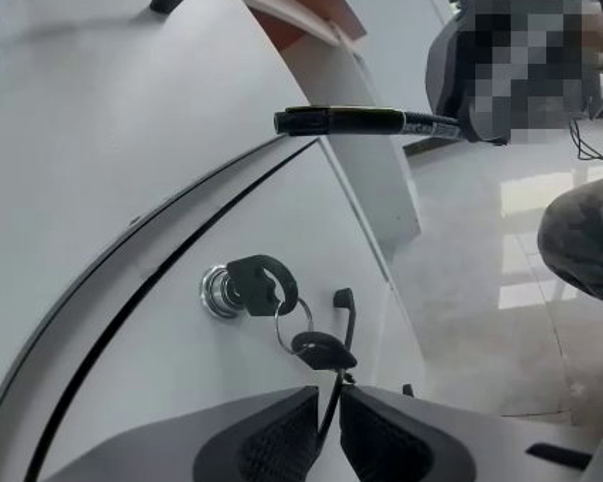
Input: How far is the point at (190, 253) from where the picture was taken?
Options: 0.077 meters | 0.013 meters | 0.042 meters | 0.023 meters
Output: 0.077 meters
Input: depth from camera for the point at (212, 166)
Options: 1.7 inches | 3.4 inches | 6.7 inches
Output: 3.4 inches
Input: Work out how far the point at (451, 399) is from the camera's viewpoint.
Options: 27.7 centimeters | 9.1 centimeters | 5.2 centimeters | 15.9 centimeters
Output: 27.7 centimeters
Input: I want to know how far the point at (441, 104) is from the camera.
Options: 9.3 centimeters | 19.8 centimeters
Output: 9.3 centimeters
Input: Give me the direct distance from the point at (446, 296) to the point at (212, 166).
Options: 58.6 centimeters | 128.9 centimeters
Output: 58.6 centimeters
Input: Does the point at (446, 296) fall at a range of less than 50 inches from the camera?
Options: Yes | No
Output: Yes
